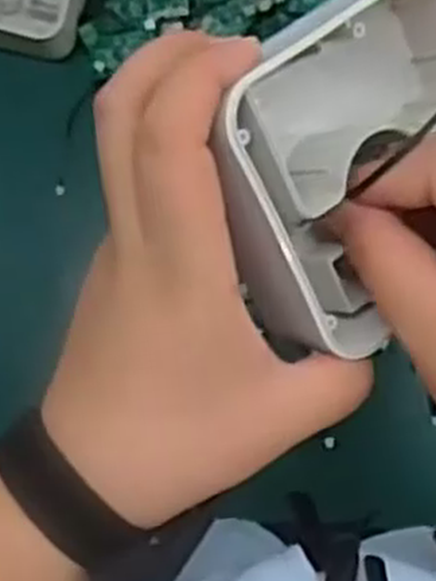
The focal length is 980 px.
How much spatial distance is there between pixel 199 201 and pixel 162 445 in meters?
0.07

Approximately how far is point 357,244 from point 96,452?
109 mm

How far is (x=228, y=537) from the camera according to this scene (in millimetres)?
434

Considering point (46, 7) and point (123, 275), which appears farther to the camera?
point (46, 7)

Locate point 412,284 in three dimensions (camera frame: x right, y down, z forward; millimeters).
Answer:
(60, -1, 312)

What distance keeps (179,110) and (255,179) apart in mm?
31

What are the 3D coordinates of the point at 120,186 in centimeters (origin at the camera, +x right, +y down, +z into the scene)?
(-3.0, -3.1, 30.7)

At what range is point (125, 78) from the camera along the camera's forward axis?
1.012 ft

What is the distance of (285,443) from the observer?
1.060 feet

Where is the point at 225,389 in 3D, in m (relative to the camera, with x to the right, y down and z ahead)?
(0.002, 0.031, 0.302)

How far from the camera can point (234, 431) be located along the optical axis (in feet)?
1.02

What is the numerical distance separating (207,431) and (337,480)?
1.011ft

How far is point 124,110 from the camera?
30.6 centimetres

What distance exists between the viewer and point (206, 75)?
0.971 ft

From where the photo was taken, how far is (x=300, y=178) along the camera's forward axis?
1.091ft

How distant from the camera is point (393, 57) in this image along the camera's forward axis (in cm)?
37.2

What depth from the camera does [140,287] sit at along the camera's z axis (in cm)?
30.2

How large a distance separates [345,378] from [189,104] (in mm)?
102

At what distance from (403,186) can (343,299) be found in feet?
0.16
